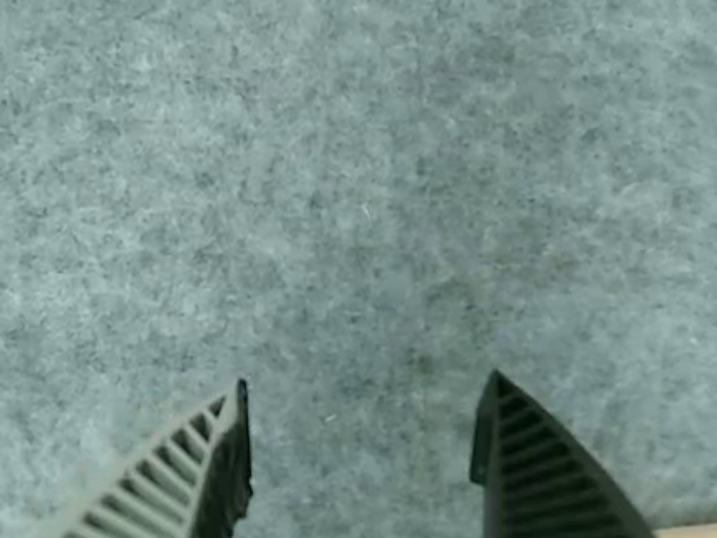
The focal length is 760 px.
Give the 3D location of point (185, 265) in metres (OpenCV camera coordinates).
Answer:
(-0.042, -0.001, 0.185)

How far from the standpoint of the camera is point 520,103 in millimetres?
216

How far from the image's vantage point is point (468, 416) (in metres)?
0.19

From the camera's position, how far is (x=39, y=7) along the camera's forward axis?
193mm

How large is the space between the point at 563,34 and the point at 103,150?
132mm

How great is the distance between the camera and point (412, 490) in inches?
7.22

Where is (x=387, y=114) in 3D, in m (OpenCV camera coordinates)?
(0.008, -0.041, 0.206)

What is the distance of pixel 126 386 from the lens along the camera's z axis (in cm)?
17.5

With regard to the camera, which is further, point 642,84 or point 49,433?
point 642,84

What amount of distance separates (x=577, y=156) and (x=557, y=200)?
1.4 cm

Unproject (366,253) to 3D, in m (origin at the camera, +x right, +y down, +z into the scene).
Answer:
(0.002, -0.004, 0.196)

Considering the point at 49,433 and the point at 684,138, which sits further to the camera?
the point at 684,138

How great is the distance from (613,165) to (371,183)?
70mm

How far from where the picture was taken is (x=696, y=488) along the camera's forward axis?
0.660ft

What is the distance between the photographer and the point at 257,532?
17.5 cm

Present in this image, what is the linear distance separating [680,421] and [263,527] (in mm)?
113

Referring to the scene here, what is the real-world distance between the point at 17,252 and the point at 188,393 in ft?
0.17

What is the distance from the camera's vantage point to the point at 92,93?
19.1cm

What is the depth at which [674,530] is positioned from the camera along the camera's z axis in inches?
7.52

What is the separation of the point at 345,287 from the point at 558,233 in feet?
0.20
